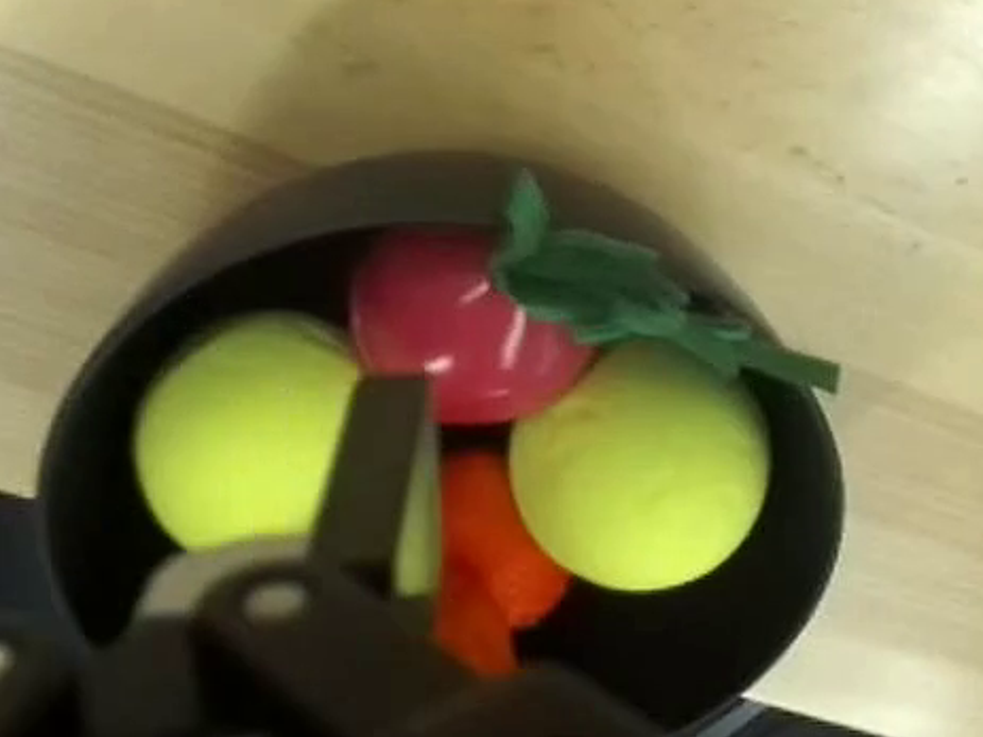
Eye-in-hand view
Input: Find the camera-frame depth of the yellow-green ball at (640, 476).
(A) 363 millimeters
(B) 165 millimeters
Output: (A)
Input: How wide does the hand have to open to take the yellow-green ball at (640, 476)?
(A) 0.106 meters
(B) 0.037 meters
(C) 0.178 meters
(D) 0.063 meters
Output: (D)
